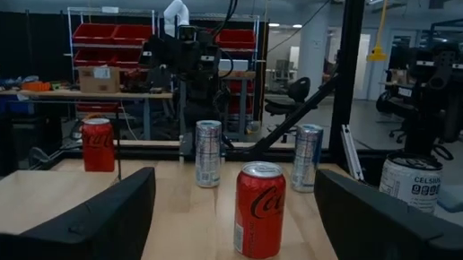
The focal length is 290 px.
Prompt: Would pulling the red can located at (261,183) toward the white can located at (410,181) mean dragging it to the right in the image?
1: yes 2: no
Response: 1

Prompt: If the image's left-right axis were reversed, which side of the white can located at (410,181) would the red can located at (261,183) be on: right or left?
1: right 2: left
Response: 1

